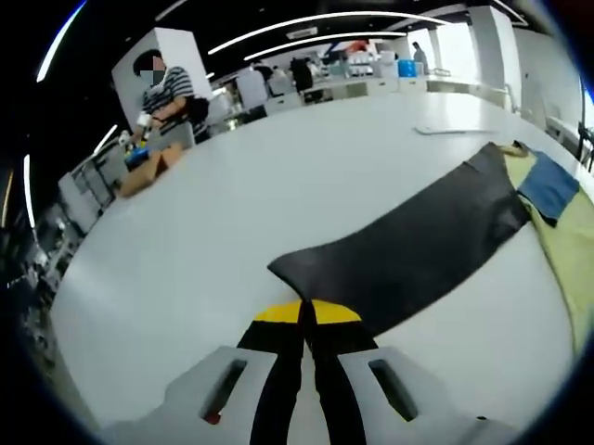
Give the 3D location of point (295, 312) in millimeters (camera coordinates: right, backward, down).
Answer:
(-5, -100, 52)

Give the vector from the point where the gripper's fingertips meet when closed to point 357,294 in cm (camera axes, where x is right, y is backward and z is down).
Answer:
(4.3, -1.6, 0.8)

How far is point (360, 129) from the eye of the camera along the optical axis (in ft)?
1.415

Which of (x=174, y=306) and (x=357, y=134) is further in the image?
(x=357, y=134)

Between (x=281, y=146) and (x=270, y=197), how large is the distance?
22.6 cm

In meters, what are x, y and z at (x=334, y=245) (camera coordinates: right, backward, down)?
(0.027, -0.181, 0.024)

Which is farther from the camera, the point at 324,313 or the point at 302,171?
the point at 302,171

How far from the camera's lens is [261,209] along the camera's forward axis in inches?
11.28

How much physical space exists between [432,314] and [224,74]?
6.305m

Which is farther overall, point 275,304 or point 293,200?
point 293,200

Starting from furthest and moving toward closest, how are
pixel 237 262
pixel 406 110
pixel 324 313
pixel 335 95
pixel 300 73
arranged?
1. pixel 335 95
2. pixel 300 73
3. pixel 406 110
4. pixel 237 262
5. pixel 324 313

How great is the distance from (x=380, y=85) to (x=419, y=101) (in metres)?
1.564

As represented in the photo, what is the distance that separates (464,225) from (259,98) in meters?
2.349

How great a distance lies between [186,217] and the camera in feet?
1.138

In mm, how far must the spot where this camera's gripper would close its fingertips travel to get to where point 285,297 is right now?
56

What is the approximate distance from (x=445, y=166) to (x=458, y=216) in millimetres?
125

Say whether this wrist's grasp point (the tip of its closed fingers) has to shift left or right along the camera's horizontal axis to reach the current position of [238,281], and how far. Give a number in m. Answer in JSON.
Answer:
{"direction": "left", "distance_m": 0.070}

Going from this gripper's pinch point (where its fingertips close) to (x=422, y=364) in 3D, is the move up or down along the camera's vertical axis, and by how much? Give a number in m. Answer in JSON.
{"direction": "down", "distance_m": 0.053}

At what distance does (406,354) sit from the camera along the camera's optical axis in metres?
0.102

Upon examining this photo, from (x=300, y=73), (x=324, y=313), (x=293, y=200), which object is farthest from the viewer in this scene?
(x=300, y=73)

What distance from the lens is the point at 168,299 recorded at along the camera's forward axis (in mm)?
201

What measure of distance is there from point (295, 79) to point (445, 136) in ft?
6.561

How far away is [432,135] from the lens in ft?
1.089

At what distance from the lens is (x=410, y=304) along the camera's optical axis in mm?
125

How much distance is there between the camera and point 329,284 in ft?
0.483

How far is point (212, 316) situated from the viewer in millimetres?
171

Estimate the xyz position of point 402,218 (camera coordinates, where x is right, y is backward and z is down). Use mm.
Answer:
(101, -187, -1)
